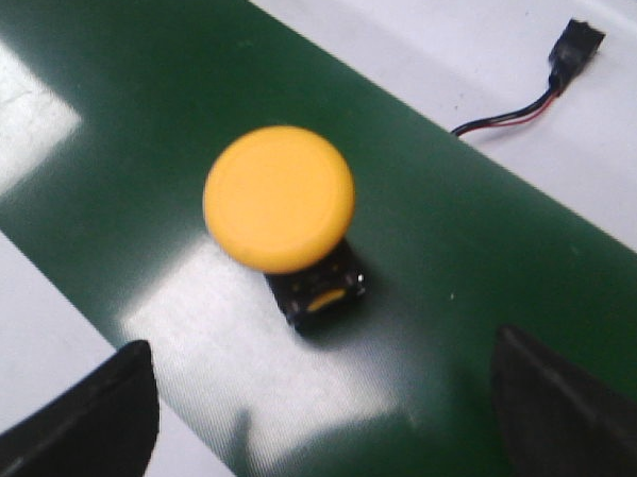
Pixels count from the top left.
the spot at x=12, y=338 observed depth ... 27.2 centimeters.
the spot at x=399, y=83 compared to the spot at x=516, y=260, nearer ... The spot at x=516, y=260.
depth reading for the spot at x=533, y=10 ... 31.2 centimeters.
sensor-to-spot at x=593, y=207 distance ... 27.0 centimeters.
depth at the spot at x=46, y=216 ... 21.7 centimeters.
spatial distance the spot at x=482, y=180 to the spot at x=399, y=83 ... 12.4 centimeters.
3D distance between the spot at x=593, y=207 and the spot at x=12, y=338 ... 30.5 centimeters.
